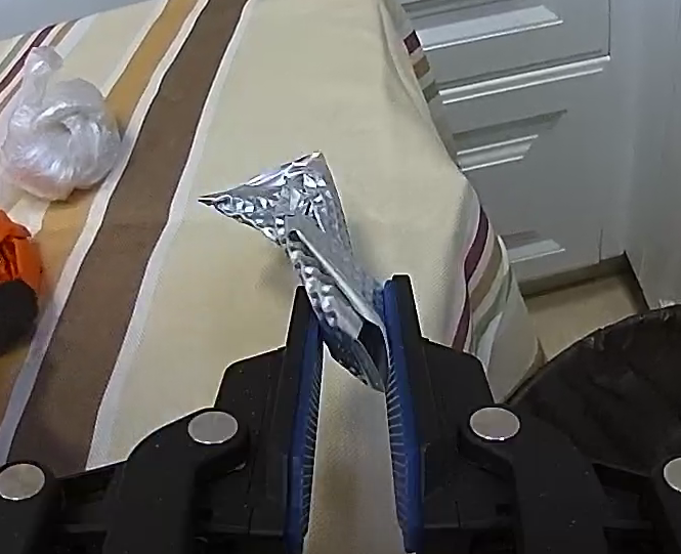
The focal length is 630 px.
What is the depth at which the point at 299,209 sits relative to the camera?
5.56 inches

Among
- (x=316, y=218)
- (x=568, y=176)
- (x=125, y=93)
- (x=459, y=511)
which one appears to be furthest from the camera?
(x=568, y=176)

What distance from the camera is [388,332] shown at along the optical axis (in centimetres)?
11.2

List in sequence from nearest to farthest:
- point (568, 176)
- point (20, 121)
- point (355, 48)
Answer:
1. point (20, 121)
2. point (355, 48)
3. point (568, 176)

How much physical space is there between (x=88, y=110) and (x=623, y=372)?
0.30 meters

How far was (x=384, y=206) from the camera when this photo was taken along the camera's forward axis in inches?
7.80

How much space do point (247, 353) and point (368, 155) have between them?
3.35 inches

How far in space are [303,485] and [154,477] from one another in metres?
0.02

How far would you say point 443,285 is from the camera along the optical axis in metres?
0.19

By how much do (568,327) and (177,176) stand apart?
66.4cm

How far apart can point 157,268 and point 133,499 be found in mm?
138

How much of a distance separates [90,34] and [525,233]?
53.6cm

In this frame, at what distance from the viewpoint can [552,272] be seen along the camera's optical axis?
784 mm

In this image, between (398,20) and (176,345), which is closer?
(176,345)

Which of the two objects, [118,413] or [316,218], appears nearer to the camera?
[316,218]

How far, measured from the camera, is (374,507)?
0.471ft

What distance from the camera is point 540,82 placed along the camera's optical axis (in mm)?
557

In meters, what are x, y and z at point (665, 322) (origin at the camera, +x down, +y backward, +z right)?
(0.032, -0.322, 0.181)

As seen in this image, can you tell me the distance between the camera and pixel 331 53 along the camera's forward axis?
26.5 cm

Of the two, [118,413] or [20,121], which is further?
[20,121]

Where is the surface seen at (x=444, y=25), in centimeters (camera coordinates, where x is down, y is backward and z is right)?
(-21.7, -51.0, 9.2)

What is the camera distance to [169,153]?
0.795ft

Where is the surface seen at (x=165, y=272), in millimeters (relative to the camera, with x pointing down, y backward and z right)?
(0, -199, -56)
